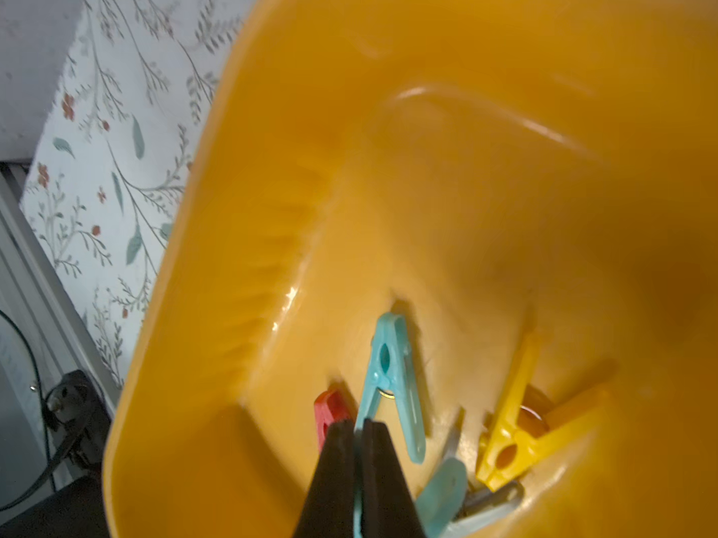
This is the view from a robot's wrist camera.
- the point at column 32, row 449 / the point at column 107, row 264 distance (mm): 234
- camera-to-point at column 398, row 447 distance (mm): 152
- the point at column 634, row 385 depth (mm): 118
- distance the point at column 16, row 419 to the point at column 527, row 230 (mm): 490
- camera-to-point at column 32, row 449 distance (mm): 338
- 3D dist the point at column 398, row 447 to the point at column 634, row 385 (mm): 91
